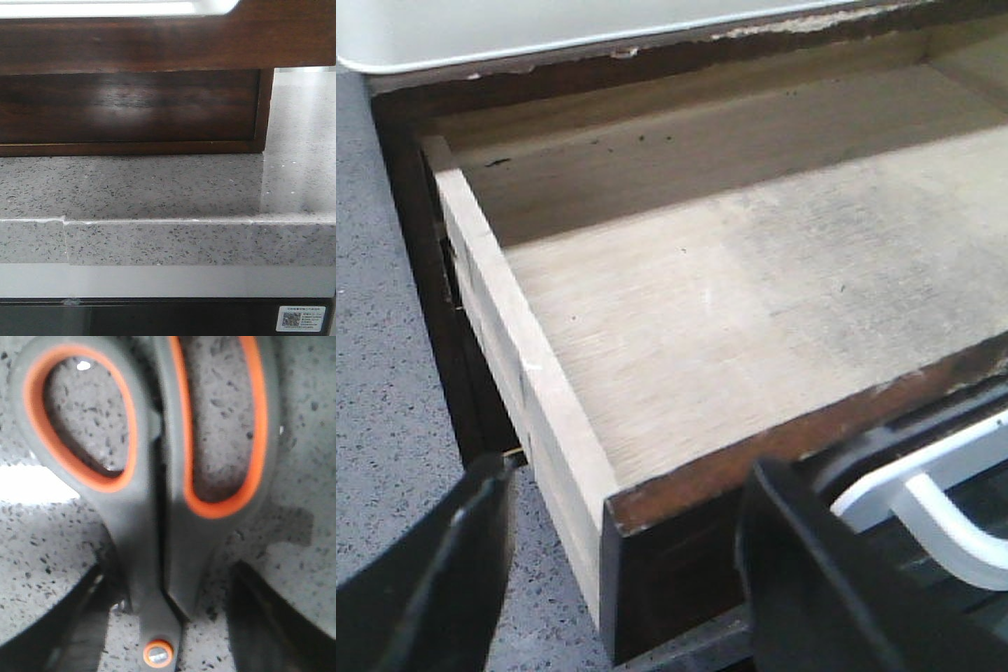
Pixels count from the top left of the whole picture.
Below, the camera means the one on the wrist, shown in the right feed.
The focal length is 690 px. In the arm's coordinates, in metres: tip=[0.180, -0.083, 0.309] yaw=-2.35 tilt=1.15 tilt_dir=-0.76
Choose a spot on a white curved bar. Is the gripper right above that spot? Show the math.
White curved bar: pixel (947, 528)
Spot straight below the gripper: (628, 514)
Gap right in the image ≈ 0.064 m
Gap up in the image ≈ 0.010 m, ignoring height (the point only appears below the landing spot because of the viewpoint)
Image right, in the arm's axes = (cos(yaw), sin(yaw)) = (cos(-2.35), sin(-2.35)) = (-0.703, -0.711)
Image up, in the arm's axes = (-sin(yaw), cos(yaw)) = (0.711, -0.703)
Move = gap right · image right + gap up · image up = 0.064 · (-0.703, -0.711) + 0.010 · (0.711, -0.703) = (-0.038, -0.053) m
Target = tip + move = (0.180, -0.083) + (-0.038, -0.053) = (0.142, -0.136) m
Length of the move = √((-0.038)² + (-0.053)²) = 0.065 m
Lined up (within 0.02 m)? 0.065 ≥ 0.02, so no
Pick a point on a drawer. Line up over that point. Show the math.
Drawer: pixel (770, 310)
Spot straight below the gripper: (628, 514)
Gap right in the image ≈ 0.057 m
Gap up in the image ≈ 0.144 m
Image right, in the arm's axes = (cos(yaw), sin(yaw)) = (cos(-2.35), sin(-2.35)) = (-0.703, -0.711)
Image up, in the arm's axes = (-sin(yaw), cos(yaw)) = (0.711, -0.703)
Move = gap right · image right + gap up · image up = 0.057 · (-0.703, -0.711) + 0.144 · (0.711, -0.703) = (0.062, -0.142) m
Target = tip + move = (0.180, -0.083) + (0.062, -0.142) = (0.242, -0.225) m
Length of the move = √(0.062² + (-0.142)²) = 0.155 m
Lined up already (within 0.02 m)? 0.155 ≥ 0.02, so no
